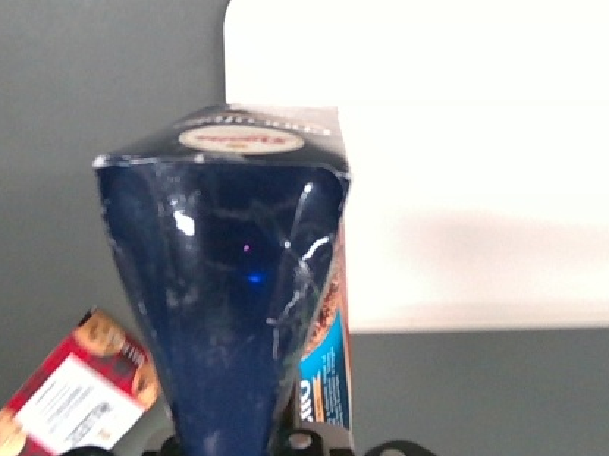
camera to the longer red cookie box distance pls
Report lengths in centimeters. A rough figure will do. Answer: About 41 centimeters
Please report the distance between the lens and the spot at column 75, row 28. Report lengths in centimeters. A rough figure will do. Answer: About 38 centimeters
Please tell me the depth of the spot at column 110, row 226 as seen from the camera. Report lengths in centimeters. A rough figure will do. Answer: About 9 centimeters
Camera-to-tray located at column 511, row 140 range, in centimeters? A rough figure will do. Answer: About 41 centimeters
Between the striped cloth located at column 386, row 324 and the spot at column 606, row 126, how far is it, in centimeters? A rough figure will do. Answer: Not found
